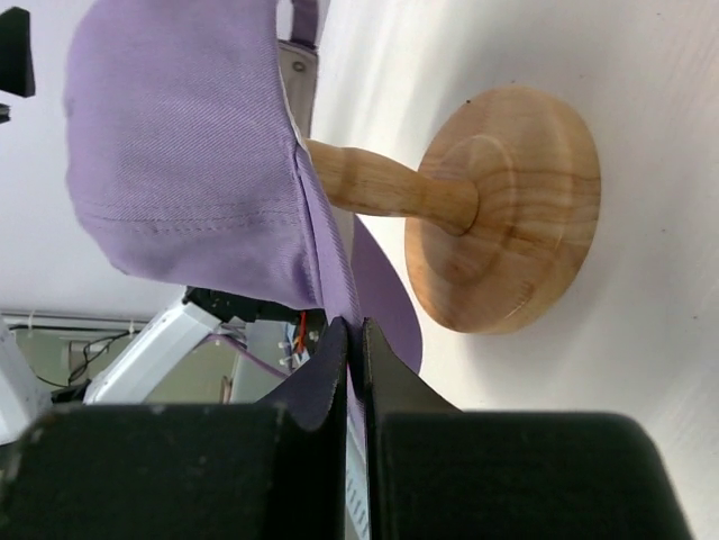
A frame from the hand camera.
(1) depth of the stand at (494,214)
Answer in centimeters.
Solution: 25.9
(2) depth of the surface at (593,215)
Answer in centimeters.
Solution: 22.1
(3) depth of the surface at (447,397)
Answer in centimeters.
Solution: 31.3
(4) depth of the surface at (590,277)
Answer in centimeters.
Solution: 22.0
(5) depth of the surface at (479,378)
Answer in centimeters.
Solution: 28.5
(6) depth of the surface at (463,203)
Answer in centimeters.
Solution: 26.9
